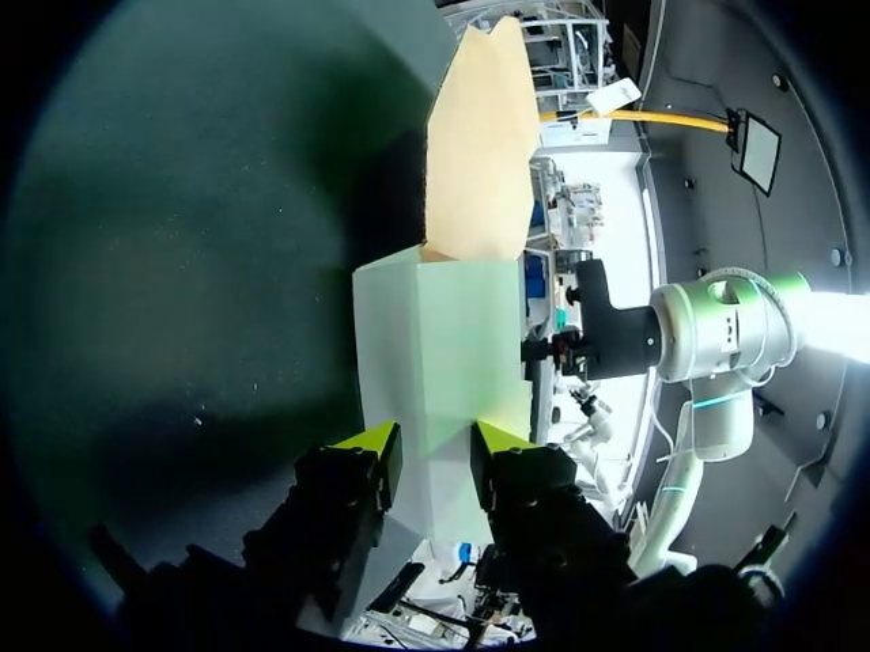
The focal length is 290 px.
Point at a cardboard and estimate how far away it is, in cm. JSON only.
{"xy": [439, 309], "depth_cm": 10.5}
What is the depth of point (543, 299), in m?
4.324
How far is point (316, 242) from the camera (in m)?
0.115
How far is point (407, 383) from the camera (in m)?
0.107
